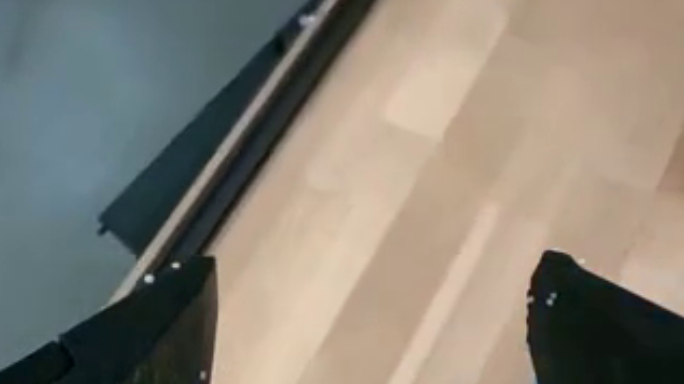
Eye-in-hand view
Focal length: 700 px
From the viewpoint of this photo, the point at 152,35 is 166.3cm away.
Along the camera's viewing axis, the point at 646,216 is 45.1cm out.
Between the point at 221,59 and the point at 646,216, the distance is 130.0cm.
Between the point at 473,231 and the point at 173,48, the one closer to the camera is the point at 473,231.
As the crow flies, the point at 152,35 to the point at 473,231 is 138.4cm.
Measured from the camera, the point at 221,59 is 161.5cm away.
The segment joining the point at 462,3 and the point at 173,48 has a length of 122.4cm.
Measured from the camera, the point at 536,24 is 52.5cm away.
